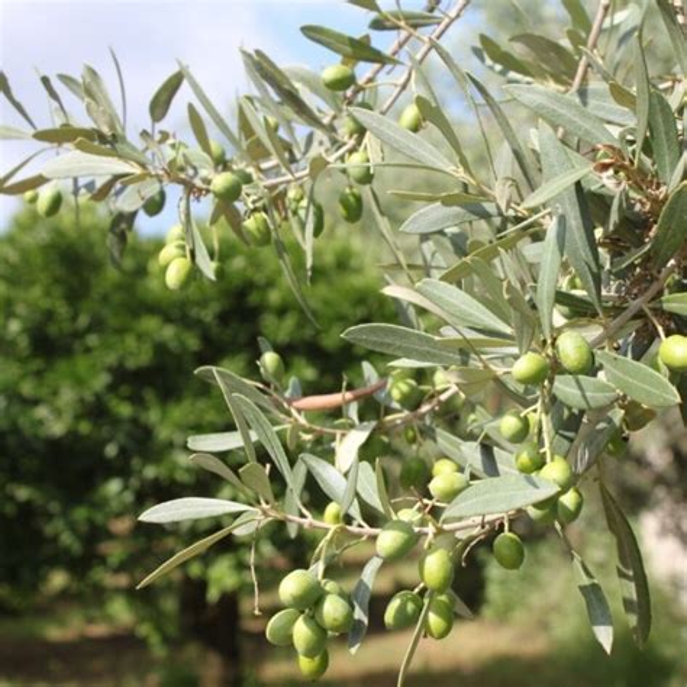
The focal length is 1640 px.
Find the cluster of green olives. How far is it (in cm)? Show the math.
Pixel: (309, 619)
Edges: (306, 677), (312, 573)
Apparent span = sqrt((312 - 306)^2 + (677 - 573)^2) = 104 px
Real span ≈ 4.5 cm
Distance = focal length * real span / apparent span = 1640 * 4.5 / 104 = 71.0 cm
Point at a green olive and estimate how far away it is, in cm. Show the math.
Pixel: (299, 590)
Edges: (280, 596), (319, 583)
Apparent span = sqrt((319 - 280)^2 + (596 - 583)^2) = 41 px
Real span ≈ 1.7 cm
Distance = focal length * real span / apparent span = 1640 * 1.7 / 41 = 68.0 cm
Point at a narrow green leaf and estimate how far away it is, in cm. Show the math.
Pixel: (573, 216)
Edges: (542, 123), (600, 309)
Apparent span = sqrt((600 - 542)^2 + (309 - 123)^2) = 195 px
Real span ≈ 8.6 cm
Distance = focal length * real span / apparent span = 1640 * 8.6 / 195 = 72.3 cm
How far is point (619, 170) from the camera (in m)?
0.745
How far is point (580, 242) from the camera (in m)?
0.724
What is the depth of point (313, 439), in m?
0.954
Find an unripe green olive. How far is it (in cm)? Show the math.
Pixel: (309, 636)
Edges: (302, 615), (313, 657)
Apparent span = sqrt((313 - 302)^2 + (657 - 615)^2) = 43 px
Real span ≈ 1.9 cm
Distance = focal length * real span / apparent span = 1640 * 1.9 / 43 = 72.5 cm
